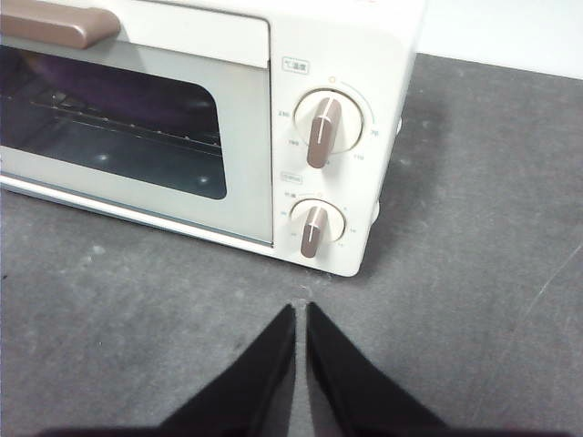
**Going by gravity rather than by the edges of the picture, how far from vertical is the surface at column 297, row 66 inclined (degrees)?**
0 degrees.

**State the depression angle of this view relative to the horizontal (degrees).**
46 degrees.

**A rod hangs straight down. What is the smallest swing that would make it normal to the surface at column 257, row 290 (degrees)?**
0 degrees.

